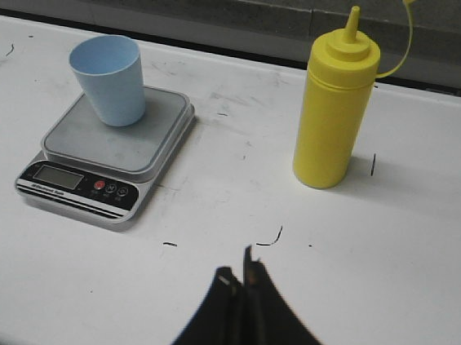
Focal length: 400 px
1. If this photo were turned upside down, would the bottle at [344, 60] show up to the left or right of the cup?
left
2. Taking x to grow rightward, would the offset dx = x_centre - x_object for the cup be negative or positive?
positive
